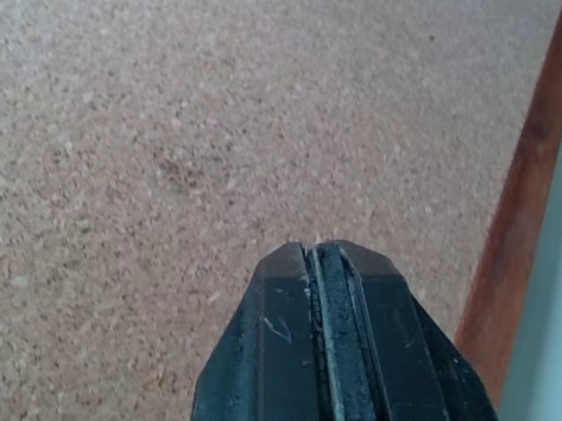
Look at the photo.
Tell me the distance between the surface at (551, 292) and the surface at (234, 74). (Unit: centimeters)
=> 14.8 centimeters
What's the length of the vector from the surface at (278, 174) to the surface at (14, 103), in centimeters?
=> 9.5 centimeters
Which one is more in the foreground, the surface at (479, 410) or the surface at (96, 266)?
=> The surface at (479, 410)
Is the surface at (237, 406) or the surface at (234, 74) the nearer one?
=> The surface at (237, 406)
Let me know the depth of the surface at (278, 174). (Unit: centimeters)
=> 19.8 centimeters
Guess how far the surface at (14, 103) is from the lens. (Unit: centimeters)
=> 18.7 centimeters
what depth is the surface at (551, 292) at
(Unit: centimeters)
=> 20.3 centimeters
